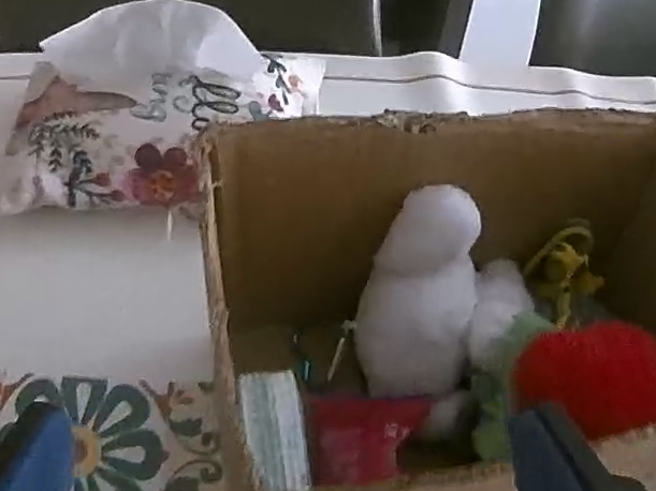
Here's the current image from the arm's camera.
<question>Does the white plush near (x=417, y=303) come in wider than 100 mm?</question>
<answer>no</answer>
<question>what move in the camera's directions, left/right, up/down and forward/back, gets the white plush near (x=417, y=303) to where the floral tissue pouch near (x=83, y=149) is? Answer in millimetres.</question>
<answer>left by 184 mm / up by 84 mm / forward by 90 mm</answer>
<question>Where the white plush near (x=417, y=303) is the reference, is the cardboard box near (x=303, y=192) right or left of it in the photo?</question>
<answer>left</answer>
